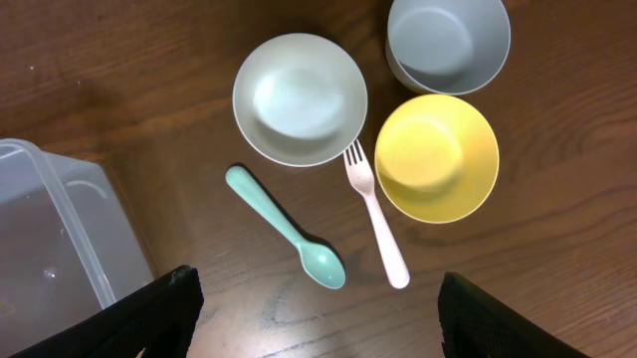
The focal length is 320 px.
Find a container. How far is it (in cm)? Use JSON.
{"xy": [74, 267], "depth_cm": 31.2}
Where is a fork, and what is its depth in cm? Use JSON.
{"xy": [356, 164], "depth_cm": 33.1}
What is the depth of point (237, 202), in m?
0.326
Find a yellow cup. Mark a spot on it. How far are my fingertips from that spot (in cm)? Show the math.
Where the fingertips would meet: at (314, 296), depth ≈ 9.5 cm
Yellow cup: at (436, 158), depth ≈ 33.9 cm
Ahead = object depth - fingertip depth = 33.9 - 9.5 = 24.4 cm
Right of the fingertips ≈ 12.7 cm
Down from the fingertips ≈ -5.5 cm
Total distance = sqrt(ahead^2 + right^2 + down^2) = sqrt(24.4^2 + 12.7^2 + (-5.5)^2) = 28.1 cm
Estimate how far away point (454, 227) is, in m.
0.342
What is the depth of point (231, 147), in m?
0.327
